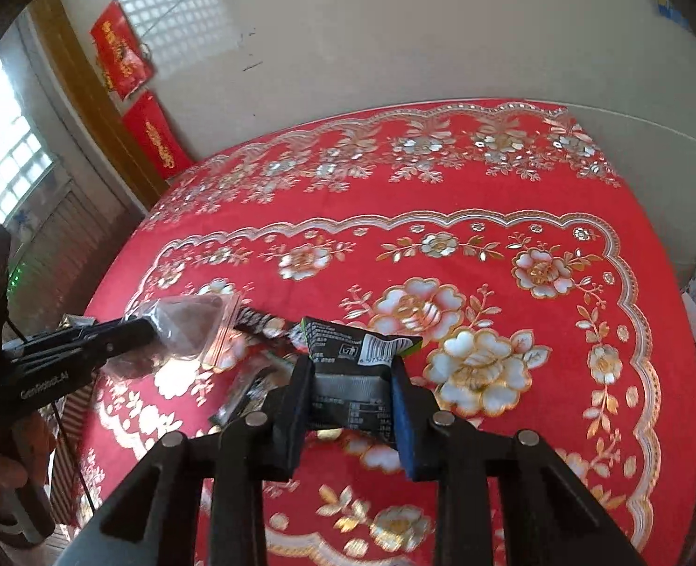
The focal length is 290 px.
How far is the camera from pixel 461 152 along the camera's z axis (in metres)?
0.286

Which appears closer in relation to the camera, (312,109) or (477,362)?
(477,362)

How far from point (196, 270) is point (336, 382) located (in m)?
0.273

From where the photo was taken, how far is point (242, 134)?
1.789ft

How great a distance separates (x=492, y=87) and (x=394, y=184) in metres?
0.302

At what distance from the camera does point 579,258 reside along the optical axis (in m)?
0.165

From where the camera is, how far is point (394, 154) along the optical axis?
0.320 m

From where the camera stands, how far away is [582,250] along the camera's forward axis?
16.8 cm

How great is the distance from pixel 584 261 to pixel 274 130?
0.579 m

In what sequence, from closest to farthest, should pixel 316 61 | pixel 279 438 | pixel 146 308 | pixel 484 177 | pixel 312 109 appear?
pixel 279 438, pixel 146 308, pixel 484 177, pixel 316 61, pixel 312 109

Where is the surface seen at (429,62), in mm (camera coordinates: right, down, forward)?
(131, -359, 353)

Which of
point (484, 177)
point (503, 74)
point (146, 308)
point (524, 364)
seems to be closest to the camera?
point (524, 364)

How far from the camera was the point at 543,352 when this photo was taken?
0.464 ft

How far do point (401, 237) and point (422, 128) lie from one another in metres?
0.215

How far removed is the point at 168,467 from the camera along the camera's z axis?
53 millimetres

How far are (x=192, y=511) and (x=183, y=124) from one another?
0.750 metres

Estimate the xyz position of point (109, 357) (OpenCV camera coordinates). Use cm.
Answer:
(-14.7, 4.4, 12.7)

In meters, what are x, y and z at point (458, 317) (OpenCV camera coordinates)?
(0.072, 0.022, 0.176)

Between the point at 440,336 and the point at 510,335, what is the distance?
46mm

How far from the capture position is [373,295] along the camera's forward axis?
0.209m

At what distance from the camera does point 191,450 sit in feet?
0.211

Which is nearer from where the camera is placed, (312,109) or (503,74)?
(503,74)

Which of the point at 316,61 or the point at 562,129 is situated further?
the point at 316,61
